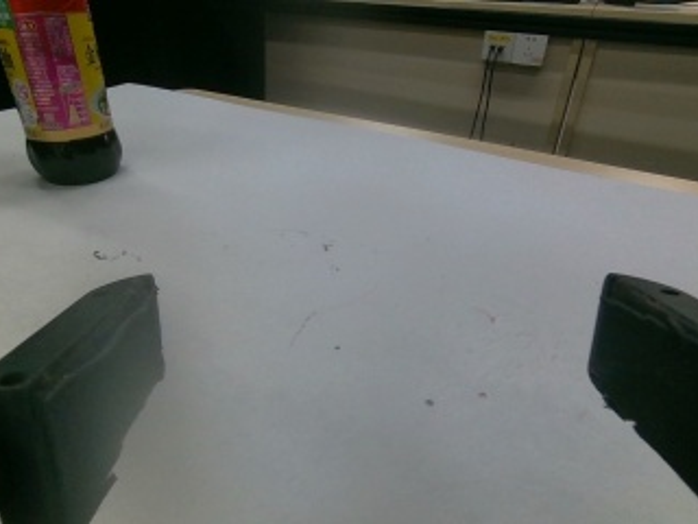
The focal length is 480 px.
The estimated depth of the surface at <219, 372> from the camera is nineteen centimetres.
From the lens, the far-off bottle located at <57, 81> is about thirty-two centimetres away.
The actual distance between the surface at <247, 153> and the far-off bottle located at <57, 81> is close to fifteen centimetres.
